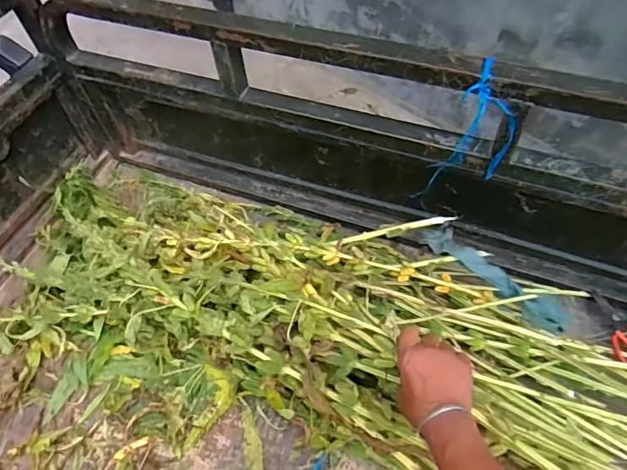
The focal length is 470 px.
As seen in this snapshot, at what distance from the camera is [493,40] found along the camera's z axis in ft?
4.913

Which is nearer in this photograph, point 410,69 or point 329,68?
point 410,69

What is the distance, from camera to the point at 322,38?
679mm

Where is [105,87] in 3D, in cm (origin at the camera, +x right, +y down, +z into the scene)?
(-40.9, -28.9, 92.9)

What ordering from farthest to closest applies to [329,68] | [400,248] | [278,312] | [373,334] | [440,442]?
1. [329,68]
2. [400,248]
3. [278,312]
4. [373,334]
5. [440,442]

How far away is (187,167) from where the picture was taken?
3.466 ft

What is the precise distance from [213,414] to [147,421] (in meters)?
0.105

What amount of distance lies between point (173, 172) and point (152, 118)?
142 mm

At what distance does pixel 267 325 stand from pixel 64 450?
0.407 meters

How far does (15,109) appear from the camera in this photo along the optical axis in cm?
87.7

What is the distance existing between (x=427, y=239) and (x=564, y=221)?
216 mm

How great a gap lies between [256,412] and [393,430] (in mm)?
244

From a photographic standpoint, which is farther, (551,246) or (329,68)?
(329,68)

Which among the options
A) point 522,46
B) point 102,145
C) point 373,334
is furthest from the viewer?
point 522,46

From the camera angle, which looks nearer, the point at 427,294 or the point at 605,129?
the point at 427,294

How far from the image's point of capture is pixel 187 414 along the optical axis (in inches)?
30.64

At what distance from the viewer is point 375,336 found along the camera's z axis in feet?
1.964

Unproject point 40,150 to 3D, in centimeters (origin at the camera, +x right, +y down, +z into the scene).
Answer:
(-56.5, -17.6, 97.9)

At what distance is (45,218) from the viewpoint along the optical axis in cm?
103.0

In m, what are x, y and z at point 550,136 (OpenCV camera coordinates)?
(0.789, -0.328, 1.576)

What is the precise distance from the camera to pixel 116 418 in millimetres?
781

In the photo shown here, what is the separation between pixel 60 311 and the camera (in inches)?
31.41

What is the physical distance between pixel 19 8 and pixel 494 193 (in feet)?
2.910
